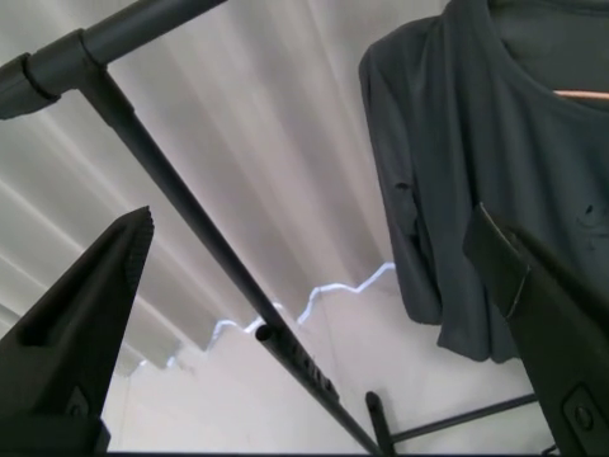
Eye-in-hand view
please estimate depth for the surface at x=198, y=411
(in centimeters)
131.9 centimeters.
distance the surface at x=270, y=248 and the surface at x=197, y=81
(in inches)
21.5 inches.
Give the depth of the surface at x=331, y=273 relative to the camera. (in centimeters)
139.5 centimeters.
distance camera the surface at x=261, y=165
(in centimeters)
106.1 centimeters.
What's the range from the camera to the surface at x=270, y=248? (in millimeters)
1250 millimeters.
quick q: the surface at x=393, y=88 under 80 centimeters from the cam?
Yes.
